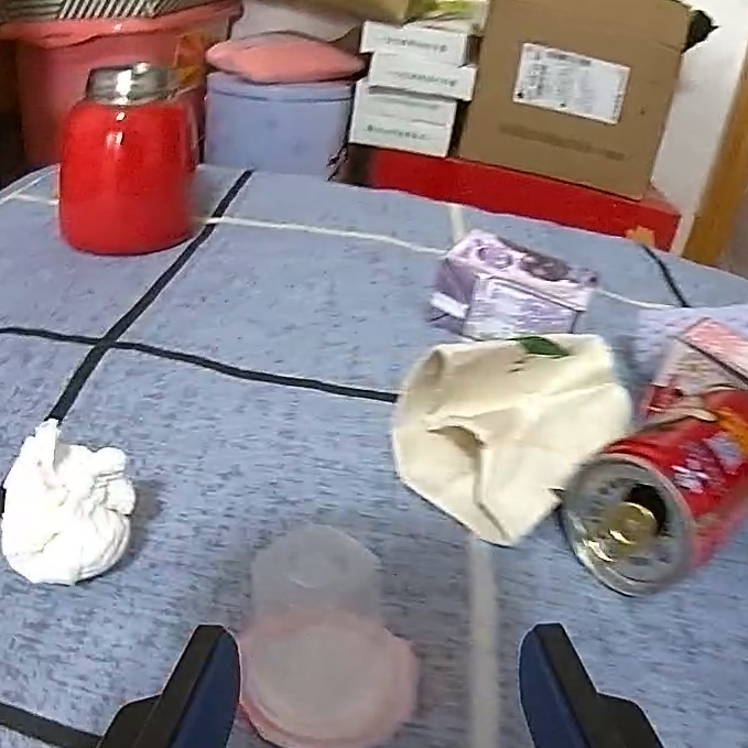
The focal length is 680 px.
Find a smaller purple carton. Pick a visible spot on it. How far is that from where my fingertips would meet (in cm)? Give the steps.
Where the fingertips would meet: pixel (383, 637), depth ~ 13.1 cm
Smaller purple carton: pixel (492, 285), depth ~ 30.0 cm
Forward = object depth - fingertip depth = 30.0 - 13.1 = 16.9 cm
Right of the fingertips ~ 5.0 cm
Down from the fingertips ~ -11.5 cm
Straight-line distance = sqrt(forward**2 + right**2 + down**2) = sqrt(16.9**2 + 5.0**2 + (-11.5)**2) = 21.0 cm
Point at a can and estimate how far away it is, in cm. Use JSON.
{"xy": [652, 505], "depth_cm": 19.4}
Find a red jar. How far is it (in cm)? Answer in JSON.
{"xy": [131, 131], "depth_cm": 31.2}
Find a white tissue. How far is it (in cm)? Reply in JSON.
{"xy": [71, 499], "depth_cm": 16.7}
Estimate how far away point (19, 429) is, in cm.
22.1
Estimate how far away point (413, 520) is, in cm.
21.9
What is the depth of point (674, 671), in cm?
18.6
